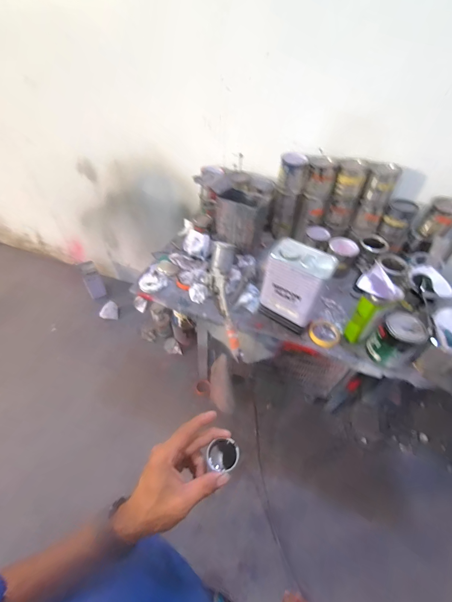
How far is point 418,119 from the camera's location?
2.770ft

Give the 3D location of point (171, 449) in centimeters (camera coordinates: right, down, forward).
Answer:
(-6.5, 17.8, 31.9)

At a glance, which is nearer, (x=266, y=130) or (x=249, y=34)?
(x=249, y=34)

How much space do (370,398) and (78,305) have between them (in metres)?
1.891

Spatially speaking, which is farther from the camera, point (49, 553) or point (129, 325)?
point (129, 325)

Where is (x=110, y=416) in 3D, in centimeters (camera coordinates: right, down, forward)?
(-65.9, 66.1, 151.7)

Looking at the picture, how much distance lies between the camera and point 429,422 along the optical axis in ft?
4.573

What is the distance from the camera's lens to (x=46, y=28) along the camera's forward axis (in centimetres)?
126.8

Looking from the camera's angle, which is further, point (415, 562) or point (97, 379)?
point (97, 379)

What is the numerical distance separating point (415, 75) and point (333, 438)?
4.860 feet

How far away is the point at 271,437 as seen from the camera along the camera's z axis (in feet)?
4.570

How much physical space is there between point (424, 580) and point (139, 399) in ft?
5.004

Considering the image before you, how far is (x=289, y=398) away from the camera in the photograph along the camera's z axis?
140.0 centimetres

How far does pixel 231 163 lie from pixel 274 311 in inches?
27.40

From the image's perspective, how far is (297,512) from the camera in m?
1.249

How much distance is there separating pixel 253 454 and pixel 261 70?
1510mm

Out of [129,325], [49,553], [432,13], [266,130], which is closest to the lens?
[49,553]

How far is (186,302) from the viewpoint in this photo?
0.914 m

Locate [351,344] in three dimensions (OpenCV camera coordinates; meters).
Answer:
(0.397, 0.139, 0.842)

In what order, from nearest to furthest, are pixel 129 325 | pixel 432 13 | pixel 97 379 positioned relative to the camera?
pixel 432 13 → pixel 97 379 → pixel 129 325

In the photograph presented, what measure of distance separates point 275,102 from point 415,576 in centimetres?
190.2

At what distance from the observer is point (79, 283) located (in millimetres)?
1847

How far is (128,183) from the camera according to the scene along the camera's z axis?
1471 mm
